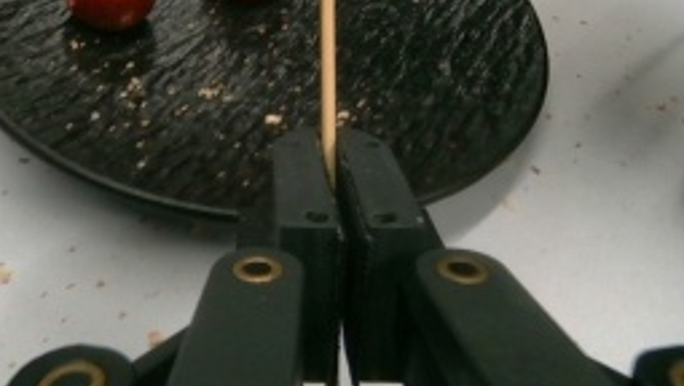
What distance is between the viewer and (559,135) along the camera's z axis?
220mm

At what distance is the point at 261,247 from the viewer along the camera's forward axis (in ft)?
0.248

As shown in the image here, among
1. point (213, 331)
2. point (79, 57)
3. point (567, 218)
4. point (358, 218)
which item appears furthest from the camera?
point (567, 218)

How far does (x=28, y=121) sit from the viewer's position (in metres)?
0.144

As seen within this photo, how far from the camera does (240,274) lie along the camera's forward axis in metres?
0.071

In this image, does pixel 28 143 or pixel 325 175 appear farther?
pixel 28 143

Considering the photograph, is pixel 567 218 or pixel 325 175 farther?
pixel 567 218

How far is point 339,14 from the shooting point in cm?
22.3

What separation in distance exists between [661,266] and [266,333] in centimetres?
16.8

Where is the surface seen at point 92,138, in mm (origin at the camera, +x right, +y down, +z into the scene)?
(-67, -15, 149)

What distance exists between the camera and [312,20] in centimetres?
21.7

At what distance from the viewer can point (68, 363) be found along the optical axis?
0.192 ft

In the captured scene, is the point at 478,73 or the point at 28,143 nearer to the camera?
the point at 28,143

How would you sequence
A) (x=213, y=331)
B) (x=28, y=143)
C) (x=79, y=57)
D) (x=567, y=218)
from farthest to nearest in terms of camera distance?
(x=567, y=218)
(x=79, y=57)
(x=28, y=143)
(x=213, y=331)

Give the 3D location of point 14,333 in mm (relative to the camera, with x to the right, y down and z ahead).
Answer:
(-78, 34, 133)

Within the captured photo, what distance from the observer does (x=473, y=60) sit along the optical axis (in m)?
0.211

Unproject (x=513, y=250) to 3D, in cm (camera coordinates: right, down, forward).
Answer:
(5.0, 1.7, 18.3)

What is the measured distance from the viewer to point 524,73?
8.02 inches

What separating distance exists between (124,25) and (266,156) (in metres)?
0.071

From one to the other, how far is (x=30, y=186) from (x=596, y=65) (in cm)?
22.2

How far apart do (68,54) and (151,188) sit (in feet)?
0.219

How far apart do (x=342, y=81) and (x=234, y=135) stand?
0.048 meters

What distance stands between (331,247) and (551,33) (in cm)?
21.7
